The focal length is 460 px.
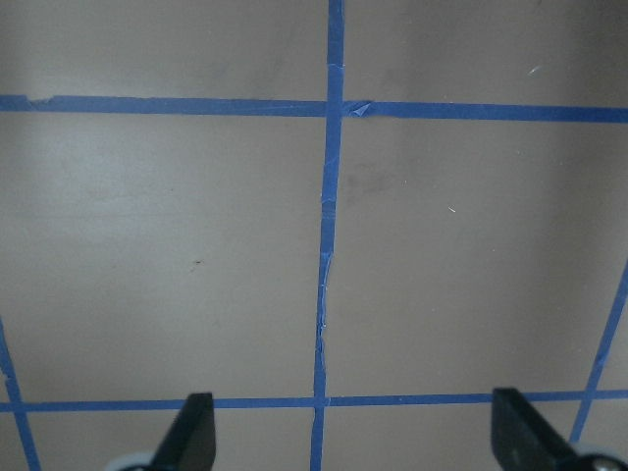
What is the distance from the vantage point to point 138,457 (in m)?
0.390

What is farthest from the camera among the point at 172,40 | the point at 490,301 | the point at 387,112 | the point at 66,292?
the point at 490,301

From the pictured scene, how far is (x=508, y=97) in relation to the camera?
294 millimetres

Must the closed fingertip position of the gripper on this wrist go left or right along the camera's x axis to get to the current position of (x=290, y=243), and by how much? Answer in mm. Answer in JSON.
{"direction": "left", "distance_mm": 30}

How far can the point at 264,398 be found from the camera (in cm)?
37.4

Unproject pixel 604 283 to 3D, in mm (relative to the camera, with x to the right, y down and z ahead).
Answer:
(225, 36, 352)

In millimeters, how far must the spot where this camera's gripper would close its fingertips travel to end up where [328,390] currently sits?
225

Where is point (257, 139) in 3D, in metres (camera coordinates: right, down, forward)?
(-0.037, -0.063, 0.294)

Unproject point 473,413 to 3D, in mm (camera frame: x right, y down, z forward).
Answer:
(137, 153, 395)

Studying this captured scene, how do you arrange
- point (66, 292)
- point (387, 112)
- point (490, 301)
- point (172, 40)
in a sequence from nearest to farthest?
1. point (172, 40)
2. point (387, 112)
3. point (66, 292)
4. point (490, 301)

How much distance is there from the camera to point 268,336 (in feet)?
1.153

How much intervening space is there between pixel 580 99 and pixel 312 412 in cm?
30.8

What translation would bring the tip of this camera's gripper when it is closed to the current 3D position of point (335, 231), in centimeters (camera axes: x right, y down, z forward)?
(0.2, -6.2, 16.1)

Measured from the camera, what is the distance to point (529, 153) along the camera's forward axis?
0.309m

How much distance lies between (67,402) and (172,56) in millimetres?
281

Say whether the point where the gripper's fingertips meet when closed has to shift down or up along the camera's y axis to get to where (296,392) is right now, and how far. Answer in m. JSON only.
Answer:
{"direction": "down", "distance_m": 0.071}

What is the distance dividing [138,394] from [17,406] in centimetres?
9.7

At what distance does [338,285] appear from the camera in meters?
0.339

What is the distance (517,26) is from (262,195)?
0.192 m

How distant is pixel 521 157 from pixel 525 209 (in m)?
0.039

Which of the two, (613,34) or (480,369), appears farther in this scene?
(480,369)

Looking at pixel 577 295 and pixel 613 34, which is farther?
pixel 577 295

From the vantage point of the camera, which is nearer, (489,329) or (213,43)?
(213,43)

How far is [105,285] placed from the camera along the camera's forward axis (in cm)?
32.6

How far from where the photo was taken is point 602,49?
286 mm

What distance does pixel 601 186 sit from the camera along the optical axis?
12.67 inches

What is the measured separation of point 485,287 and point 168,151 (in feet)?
0.816
